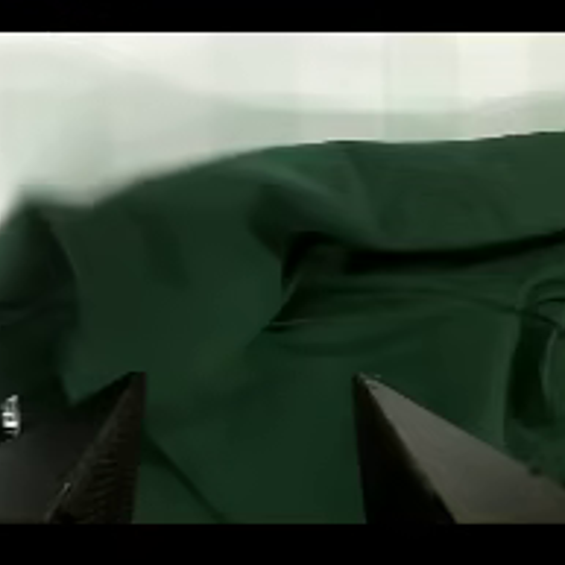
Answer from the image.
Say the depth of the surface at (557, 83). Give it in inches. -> Around 13.6 inches.
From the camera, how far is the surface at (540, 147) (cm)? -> 33.9 centimeters.
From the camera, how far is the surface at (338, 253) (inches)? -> 11.8 inches, roughly.
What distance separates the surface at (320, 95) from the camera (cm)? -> The depth is 29.9 centimeters.
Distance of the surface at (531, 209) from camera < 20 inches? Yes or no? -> Yes.
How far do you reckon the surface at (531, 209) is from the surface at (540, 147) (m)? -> It comes to 0.031 meters.
